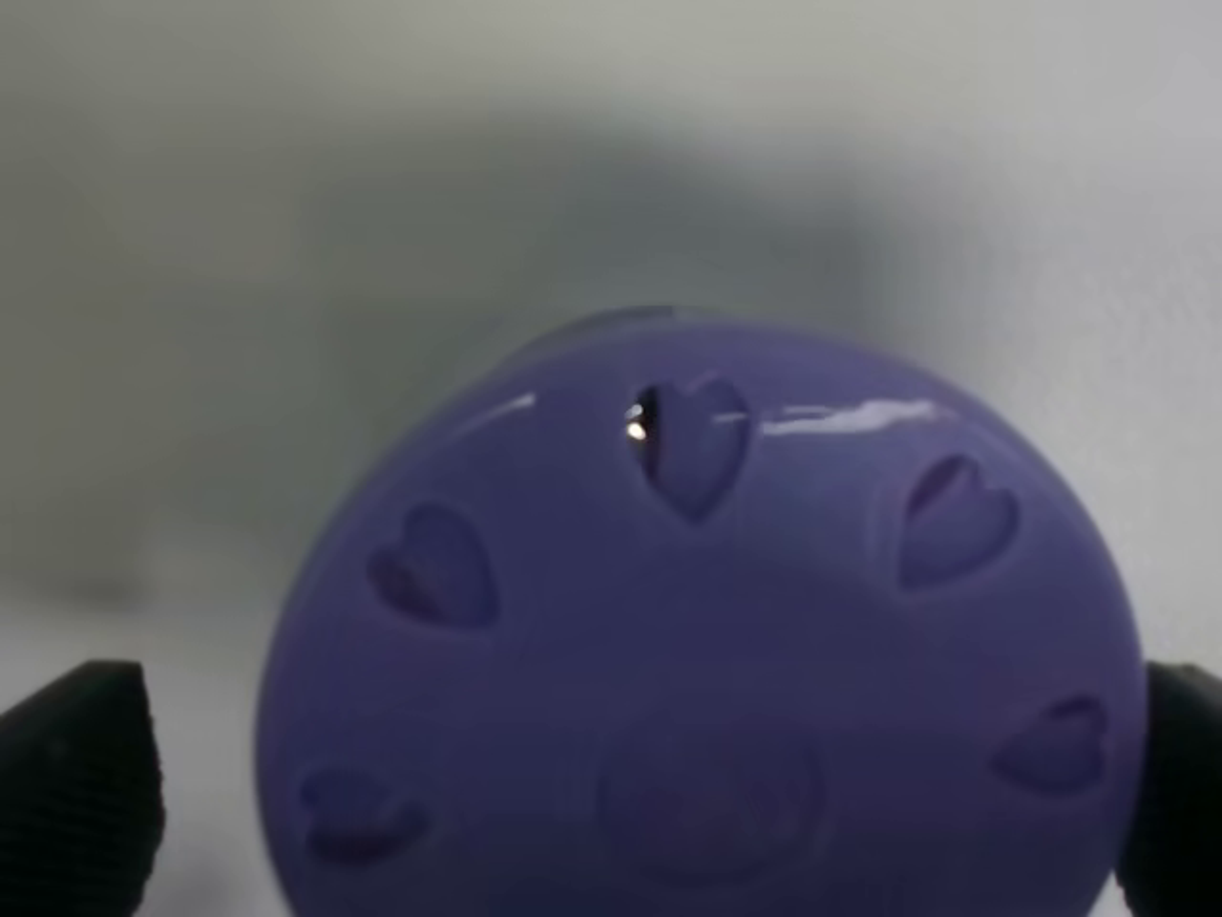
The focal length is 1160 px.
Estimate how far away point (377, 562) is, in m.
0.086
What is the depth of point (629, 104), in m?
0.138
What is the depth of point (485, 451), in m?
0.085
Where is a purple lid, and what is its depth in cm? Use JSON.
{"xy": [707, 650], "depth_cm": 9.0}
